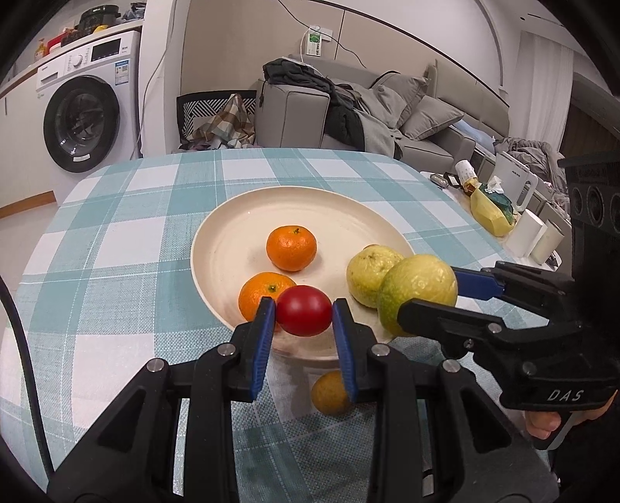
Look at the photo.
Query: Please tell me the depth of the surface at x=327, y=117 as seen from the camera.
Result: 1.04 meters.
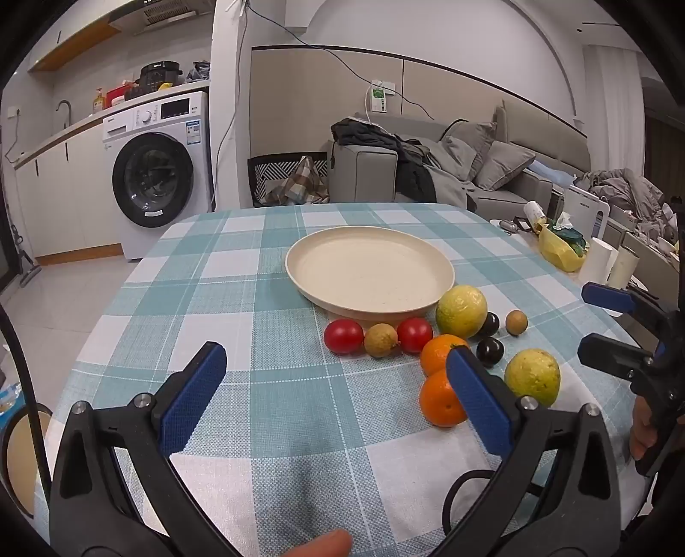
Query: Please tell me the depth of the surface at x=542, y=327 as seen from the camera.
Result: 0.24 meters.
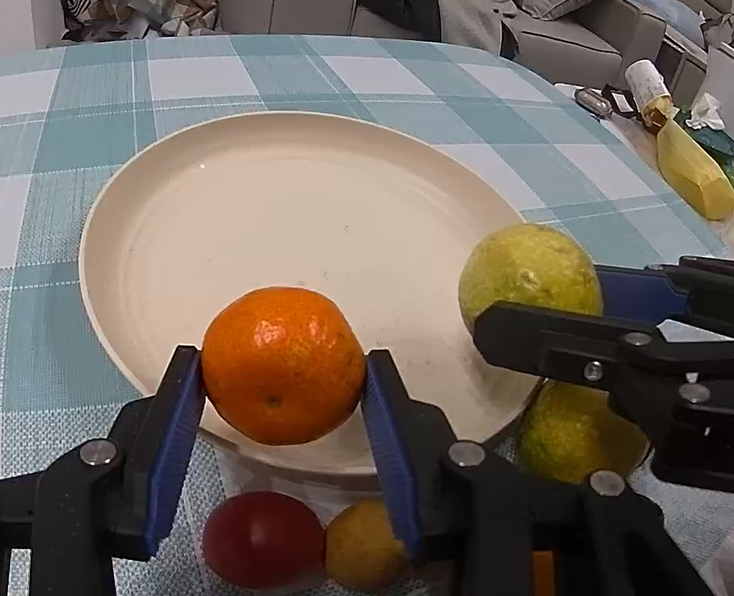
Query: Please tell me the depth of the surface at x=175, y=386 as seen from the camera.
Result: 0.08 meters.
